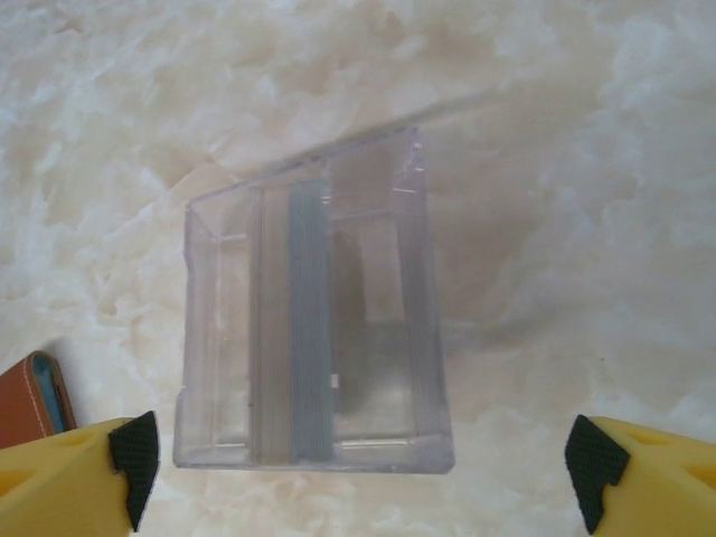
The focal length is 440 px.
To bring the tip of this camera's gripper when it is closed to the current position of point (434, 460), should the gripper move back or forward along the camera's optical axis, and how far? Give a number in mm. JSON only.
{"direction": "forward", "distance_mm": 79}

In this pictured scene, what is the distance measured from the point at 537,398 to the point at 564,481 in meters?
0.030

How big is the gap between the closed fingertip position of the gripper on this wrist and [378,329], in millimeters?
99

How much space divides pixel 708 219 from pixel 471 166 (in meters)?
0.092

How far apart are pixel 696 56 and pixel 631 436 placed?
0.181 metres

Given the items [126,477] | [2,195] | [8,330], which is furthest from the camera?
[2,195]

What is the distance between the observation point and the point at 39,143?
0.291m

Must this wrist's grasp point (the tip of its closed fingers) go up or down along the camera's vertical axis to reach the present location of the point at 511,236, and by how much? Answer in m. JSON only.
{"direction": "up", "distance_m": 0.051}

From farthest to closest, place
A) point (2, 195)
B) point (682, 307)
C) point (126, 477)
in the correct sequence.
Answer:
point (2, 195) → point (682, 307) → point (126, 477)

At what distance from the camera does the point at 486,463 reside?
166mm

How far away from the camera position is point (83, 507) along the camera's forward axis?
71mm

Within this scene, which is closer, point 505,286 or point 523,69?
point 505,286

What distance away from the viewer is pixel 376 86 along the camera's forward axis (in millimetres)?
223

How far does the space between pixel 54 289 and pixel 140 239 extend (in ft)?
0.208

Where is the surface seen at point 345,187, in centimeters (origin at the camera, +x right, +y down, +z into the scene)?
(-0.6, -4.2, 21.4)

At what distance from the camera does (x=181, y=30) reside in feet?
0.908

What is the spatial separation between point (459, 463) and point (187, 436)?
0.125 metres

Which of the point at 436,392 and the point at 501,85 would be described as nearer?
the point at 436,392

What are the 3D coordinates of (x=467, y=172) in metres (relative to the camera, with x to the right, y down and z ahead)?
(0.049, -0.045, 0.197)

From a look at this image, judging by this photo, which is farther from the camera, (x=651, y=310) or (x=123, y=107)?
(x=123, y=107)

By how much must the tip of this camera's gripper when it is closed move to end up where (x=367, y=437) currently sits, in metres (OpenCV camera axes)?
(0.003, 0.033, 0.088)

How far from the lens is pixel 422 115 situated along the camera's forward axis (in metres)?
0.211

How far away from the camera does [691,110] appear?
176 mm

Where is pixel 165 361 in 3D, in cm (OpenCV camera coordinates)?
(-9.7, 4.4, 22.0)

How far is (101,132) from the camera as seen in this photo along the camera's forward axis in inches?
10.85

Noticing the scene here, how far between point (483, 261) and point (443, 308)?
0.026 metres

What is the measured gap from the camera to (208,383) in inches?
8.25
